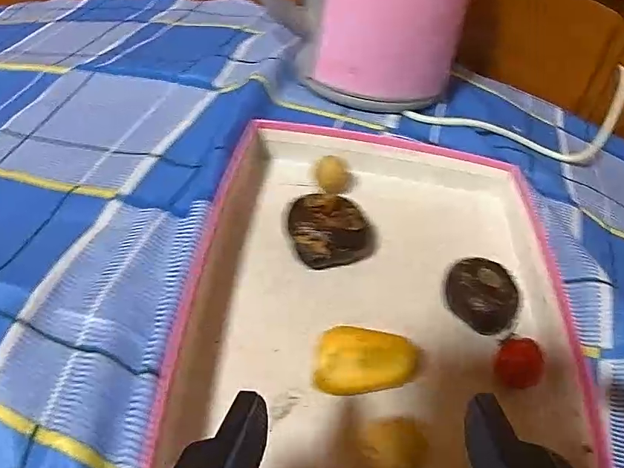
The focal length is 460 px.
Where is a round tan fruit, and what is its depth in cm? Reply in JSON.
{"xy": [390, 445], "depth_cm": 17.6}
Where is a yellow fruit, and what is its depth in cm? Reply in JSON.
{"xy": [363, 359], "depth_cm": 18.6}
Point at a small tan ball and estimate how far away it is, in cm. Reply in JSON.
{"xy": [330, 174], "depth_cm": 27.8}
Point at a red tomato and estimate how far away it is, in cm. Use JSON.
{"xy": [518, 362], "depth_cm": 20.8}
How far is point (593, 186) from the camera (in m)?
0.384
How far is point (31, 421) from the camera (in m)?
0.158
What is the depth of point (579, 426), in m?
0.194
